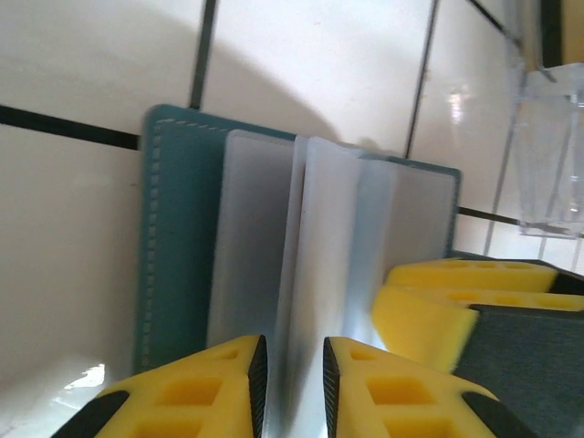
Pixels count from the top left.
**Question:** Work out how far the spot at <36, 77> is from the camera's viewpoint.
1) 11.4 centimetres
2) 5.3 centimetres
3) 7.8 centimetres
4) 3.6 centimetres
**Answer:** 3

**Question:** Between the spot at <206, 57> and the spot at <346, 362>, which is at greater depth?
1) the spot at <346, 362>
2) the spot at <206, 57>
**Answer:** 2

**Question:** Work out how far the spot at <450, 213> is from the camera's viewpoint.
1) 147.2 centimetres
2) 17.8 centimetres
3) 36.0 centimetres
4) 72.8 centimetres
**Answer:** 2

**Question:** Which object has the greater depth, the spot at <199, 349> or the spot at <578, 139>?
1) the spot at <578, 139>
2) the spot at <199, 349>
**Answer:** 1

